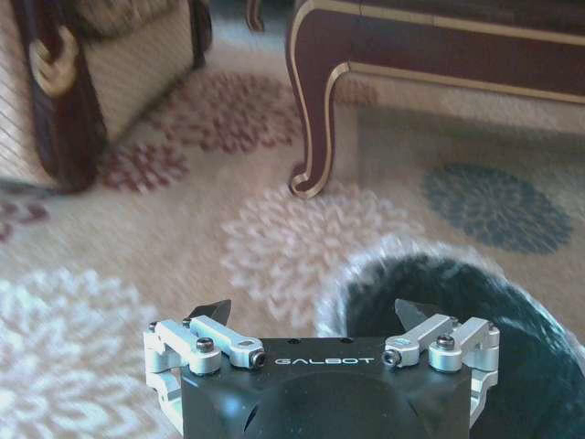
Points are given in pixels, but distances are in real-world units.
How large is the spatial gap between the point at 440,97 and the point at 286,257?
1.128m

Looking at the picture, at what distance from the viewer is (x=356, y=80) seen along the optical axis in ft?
4.963

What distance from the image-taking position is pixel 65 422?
466 millimetres

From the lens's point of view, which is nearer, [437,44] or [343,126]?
[437,44]

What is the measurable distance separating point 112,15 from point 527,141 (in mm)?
1301

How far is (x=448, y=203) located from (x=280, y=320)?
1.838 ft

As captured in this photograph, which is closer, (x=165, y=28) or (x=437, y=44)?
(x=437, y=44)

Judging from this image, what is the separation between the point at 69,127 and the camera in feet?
2.300

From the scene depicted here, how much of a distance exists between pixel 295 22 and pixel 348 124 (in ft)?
1.954

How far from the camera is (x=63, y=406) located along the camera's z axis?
18.91 inches

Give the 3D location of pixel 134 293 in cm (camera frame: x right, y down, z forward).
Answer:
(-27.7, 11.9, 62.5)

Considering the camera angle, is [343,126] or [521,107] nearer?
[343,126]

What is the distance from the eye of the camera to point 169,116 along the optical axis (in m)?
1.115

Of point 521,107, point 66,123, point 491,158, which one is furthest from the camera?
point 521,107

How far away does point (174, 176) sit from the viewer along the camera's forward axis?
0.889m

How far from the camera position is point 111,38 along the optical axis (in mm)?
809

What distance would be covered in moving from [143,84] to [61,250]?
0.537m

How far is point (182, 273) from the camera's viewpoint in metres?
0.670

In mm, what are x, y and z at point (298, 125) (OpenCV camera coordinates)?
(14, -317, 1155)

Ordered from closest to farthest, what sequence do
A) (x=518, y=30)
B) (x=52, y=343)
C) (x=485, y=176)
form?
1. (x=52, y=343)
2. (x=518, y=30)
3. (x=485, y=176)

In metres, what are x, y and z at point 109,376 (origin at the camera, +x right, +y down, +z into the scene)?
(-0.267, 0.219, 0.516)

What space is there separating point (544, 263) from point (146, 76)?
3.629ft

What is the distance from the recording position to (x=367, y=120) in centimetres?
123.7
